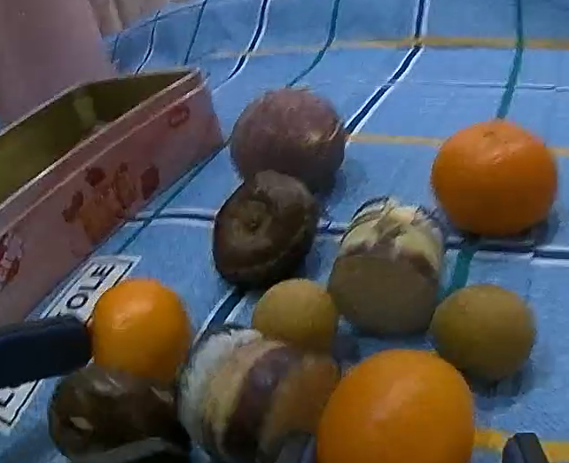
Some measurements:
does the longans at (482, 331) sit closer to the lens than the big orange at (398, 437) does
no
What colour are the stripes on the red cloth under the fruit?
The cloth is blue, with dark, green, white and yellow stripes.
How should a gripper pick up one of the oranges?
Gently, around its widest part, so it doesn't roll.
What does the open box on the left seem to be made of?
Thin metal, like tin.
